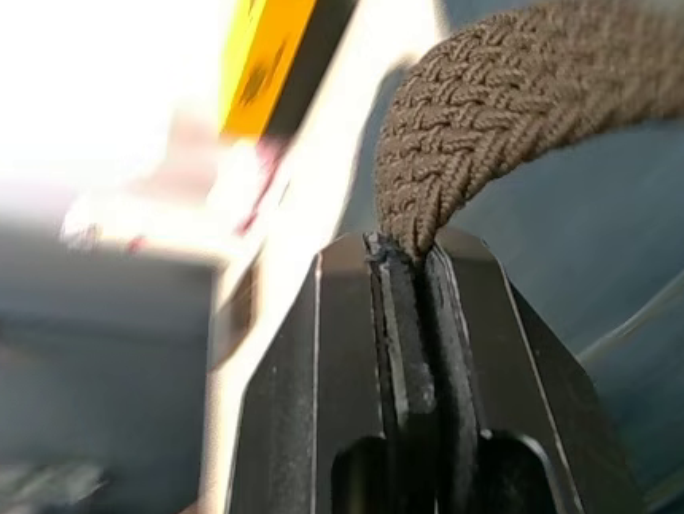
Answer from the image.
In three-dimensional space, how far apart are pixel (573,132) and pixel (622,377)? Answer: 136 millimeters
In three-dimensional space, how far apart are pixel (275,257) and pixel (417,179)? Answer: 645 millimeters
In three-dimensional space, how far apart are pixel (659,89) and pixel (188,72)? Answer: 707 millimeters
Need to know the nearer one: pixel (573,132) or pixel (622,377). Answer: pixel (573,132)
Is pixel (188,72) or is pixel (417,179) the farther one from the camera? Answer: pixel (188,72)
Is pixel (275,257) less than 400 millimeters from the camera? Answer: nope
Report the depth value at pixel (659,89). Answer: 75 millimeters
